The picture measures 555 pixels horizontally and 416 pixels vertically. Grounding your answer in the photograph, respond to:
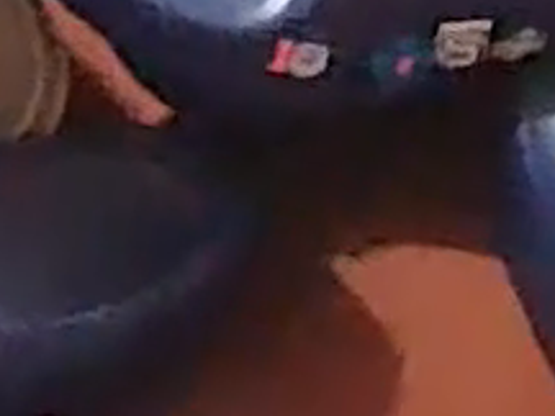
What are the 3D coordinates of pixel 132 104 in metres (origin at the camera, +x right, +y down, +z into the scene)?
(-0.056, -0.040, 0.664)

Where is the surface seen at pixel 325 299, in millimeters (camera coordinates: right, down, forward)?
(17, 33, 630)

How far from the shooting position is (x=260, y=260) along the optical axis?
0.626m

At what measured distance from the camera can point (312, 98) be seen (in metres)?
0.641

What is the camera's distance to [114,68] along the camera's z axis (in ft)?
2.160

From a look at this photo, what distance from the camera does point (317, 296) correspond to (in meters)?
0.629

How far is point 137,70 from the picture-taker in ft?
2.185

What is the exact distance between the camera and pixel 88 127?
657 mm

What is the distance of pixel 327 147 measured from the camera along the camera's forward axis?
65.0 centimetres

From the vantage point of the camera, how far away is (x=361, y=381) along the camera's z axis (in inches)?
24.75

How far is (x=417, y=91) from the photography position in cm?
64.9
